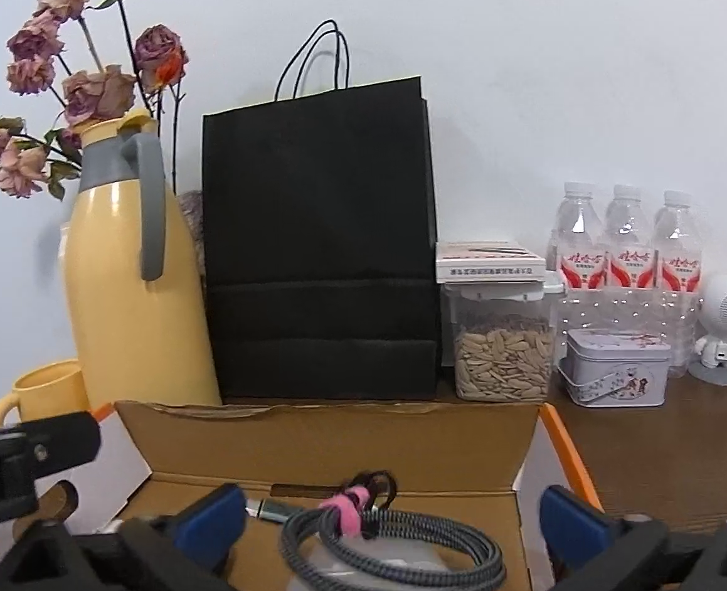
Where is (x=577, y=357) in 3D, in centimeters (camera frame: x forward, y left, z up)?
(42.5, -21.1, -5.6)

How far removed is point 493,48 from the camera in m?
0.498

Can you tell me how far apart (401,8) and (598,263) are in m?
0.393

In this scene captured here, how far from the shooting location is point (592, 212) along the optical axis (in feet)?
1.604

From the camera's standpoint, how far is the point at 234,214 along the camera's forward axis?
0.494 meters

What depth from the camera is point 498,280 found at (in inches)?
15.96

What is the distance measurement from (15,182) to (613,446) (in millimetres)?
665

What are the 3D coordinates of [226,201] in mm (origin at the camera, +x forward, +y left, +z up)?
(495, 151, 107)

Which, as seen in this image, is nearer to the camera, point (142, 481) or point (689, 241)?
point (142, 481)

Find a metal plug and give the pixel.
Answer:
(268, 510)

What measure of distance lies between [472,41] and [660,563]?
574mm

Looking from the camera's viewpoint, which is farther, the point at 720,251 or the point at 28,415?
the point at 720,251

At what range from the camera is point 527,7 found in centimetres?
47.6

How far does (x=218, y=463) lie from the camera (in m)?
0.324

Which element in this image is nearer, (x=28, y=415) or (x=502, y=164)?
(x=28, y=415)

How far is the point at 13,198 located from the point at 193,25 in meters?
0.473

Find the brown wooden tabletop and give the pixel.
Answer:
(707, 460)

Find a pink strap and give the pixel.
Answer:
[349, 515]

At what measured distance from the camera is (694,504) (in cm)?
24.1

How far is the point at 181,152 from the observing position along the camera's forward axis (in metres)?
0.602
